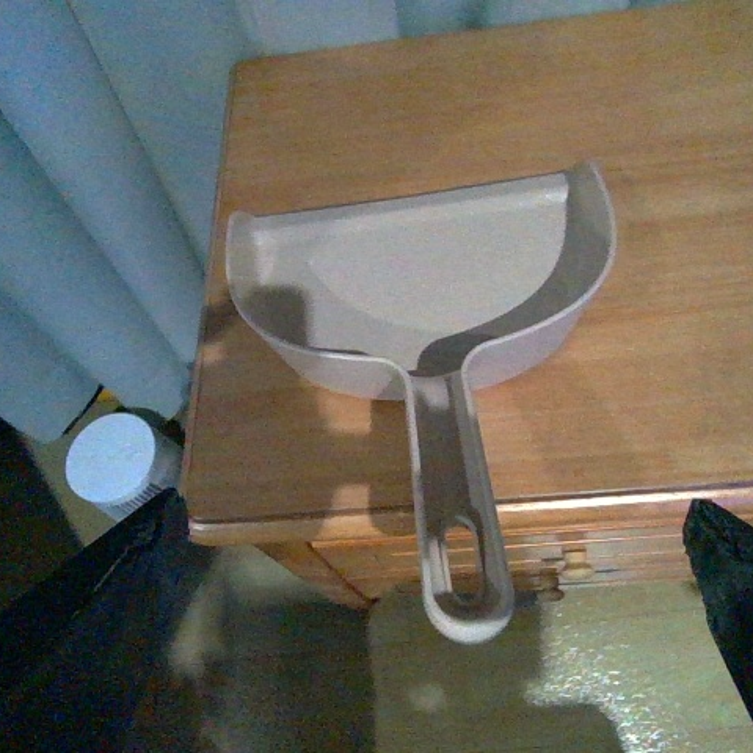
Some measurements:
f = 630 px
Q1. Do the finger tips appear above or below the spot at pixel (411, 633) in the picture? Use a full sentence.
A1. In the picture, the finger tips are above the spot at pixel (411, 633).

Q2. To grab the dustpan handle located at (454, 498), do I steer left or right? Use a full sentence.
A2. In the photo, the dustpan handle located at (454, 498) is found to the right of the gripper.

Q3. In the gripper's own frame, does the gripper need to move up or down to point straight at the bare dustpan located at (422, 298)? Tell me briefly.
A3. The gripper should go down.

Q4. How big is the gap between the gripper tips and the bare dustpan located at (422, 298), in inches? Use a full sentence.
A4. The bare dustpan located at (422, 298) lies roughly 11.5 in from the fingertips.

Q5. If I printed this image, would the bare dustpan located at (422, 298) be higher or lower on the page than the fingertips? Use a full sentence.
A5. In the image, the bare dustpan located at (422, 298) appears higher than the fingertips.

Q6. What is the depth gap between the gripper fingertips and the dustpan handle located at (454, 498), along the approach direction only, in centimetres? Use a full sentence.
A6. In the pointing direction, the distance still to close between the jaws and the dustpan handle located at (454, 498) is 11.4 cm.

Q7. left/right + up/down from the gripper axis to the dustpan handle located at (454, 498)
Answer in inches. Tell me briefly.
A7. You'd move 0.8 in to the right and 3.6 in down.

